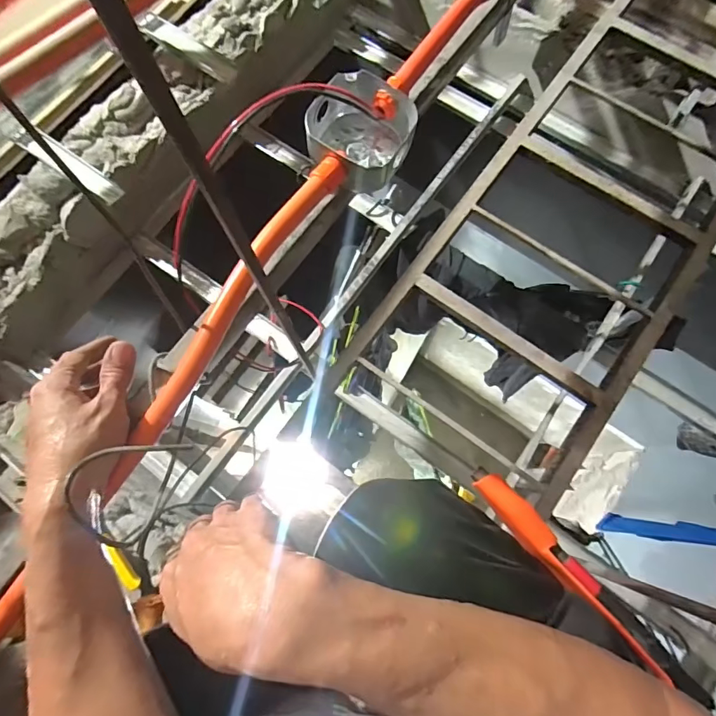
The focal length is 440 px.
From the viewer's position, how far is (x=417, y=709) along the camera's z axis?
0.717ft

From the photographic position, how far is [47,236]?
1.042 meters

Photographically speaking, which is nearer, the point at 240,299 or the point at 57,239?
the point at 240,299

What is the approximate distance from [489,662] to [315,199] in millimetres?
360

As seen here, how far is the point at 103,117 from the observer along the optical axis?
1.060 meters

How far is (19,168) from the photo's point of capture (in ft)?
3.467

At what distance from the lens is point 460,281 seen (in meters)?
1.127

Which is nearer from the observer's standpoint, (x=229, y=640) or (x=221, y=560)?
(x=229, y=640)

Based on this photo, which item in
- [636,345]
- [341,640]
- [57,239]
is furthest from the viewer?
[57,239]

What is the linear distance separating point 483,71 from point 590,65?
0.321m

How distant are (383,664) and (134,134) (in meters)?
1.250

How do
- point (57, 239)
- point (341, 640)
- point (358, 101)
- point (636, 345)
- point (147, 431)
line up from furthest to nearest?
point (57, 239), point (636, 345), point (358, 101), point (147, 431), point (341, 640)

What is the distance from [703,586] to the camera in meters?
1.750

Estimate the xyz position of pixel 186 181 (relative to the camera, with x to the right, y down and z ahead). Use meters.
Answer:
(-0.474, -0.486, 1.208)

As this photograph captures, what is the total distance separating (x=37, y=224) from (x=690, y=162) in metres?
1.652

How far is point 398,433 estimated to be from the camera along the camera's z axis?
1029 millimetres

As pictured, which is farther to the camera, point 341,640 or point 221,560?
point 221,560

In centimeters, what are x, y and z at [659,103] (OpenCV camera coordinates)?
(71.3, -60.4, 103.6)

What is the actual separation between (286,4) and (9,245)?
940mm

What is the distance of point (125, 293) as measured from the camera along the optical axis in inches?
49.36

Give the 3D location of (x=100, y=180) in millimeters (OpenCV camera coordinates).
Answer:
(-583, -402, 992)

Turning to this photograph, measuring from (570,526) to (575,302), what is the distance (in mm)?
635

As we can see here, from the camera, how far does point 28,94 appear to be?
1029mm
